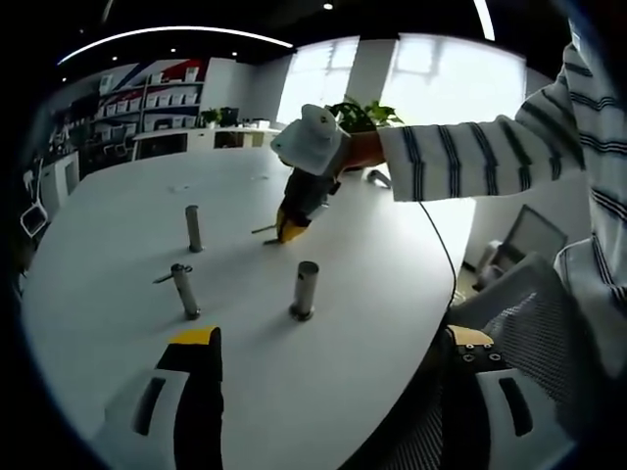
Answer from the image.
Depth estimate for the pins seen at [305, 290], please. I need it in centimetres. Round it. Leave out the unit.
19
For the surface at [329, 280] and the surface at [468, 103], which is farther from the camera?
surface at [468, 103]
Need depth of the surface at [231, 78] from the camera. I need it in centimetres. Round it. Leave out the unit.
351
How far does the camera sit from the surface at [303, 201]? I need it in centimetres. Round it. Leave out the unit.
28
